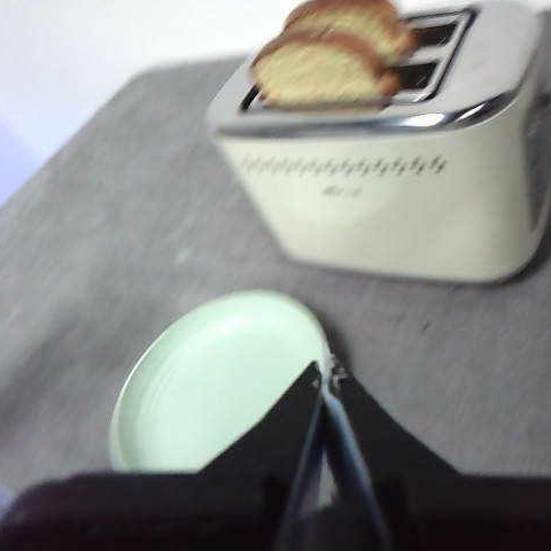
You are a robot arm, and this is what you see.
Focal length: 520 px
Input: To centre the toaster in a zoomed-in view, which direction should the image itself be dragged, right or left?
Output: Left
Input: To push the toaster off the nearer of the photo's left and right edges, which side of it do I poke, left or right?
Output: Left
